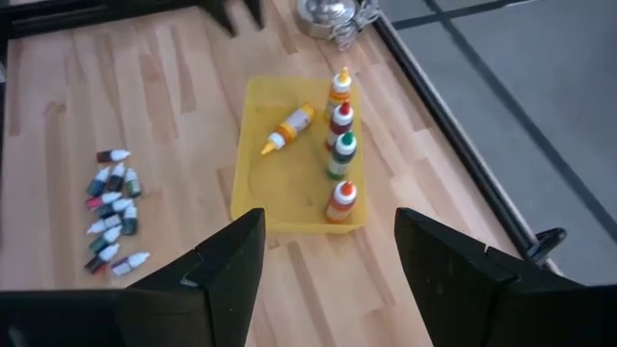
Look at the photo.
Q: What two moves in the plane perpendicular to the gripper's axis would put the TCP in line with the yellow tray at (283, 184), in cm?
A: left by 4.8; down by 14.5
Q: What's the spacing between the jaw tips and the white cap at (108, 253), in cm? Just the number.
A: 44.3
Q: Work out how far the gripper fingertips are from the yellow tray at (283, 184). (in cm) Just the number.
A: 40.4
